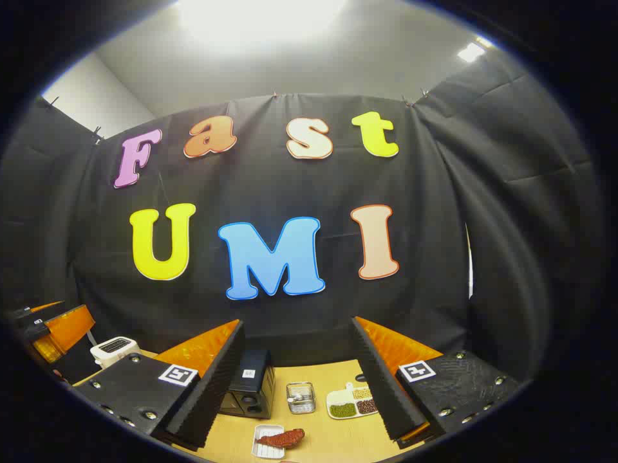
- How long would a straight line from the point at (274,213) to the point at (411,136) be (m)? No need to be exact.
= 0.71
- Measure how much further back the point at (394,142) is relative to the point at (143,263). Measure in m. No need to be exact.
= 0.18
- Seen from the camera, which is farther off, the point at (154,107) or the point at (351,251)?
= point at (154,107)
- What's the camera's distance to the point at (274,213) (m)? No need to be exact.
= 0.64
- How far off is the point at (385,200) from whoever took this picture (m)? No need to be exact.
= 0.69
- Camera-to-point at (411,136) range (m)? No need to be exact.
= 0.74
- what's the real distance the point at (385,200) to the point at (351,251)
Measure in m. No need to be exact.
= 0.24
